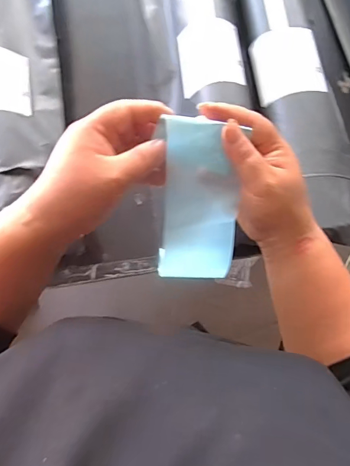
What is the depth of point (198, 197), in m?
0.353
